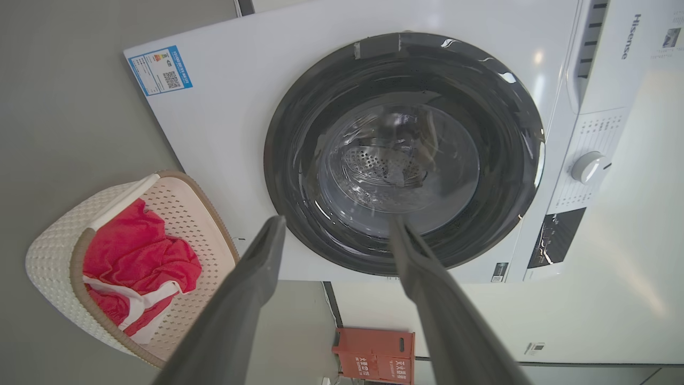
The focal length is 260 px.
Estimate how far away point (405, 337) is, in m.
2.123
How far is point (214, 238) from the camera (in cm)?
54.1
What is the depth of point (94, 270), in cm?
39.0
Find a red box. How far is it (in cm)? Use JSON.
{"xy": [376, 353], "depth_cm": 203.6}
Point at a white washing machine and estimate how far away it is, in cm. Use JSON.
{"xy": [355, 111], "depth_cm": 46.8}
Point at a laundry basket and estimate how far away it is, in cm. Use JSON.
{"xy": [172, 194], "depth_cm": 47.7}
